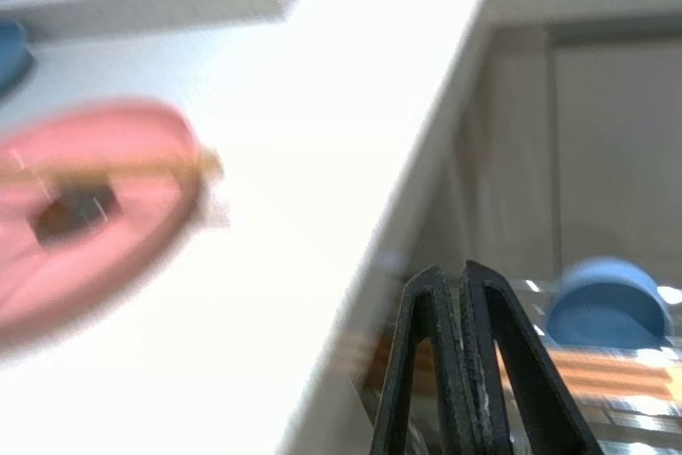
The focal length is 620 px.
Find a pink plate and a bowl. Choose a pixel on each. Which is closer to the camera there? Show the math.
Pink plate: at (20, 220), depth ≈ 34.8 cm
Bowl: at (608, 305), depth ≈ 55.1 cm
Comparison: 34.8 < 55.1
Answer: pink plate
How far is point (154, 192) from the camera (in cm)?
33.6
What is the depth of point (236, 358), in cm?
24.5
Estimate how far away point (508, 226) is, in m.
0.649
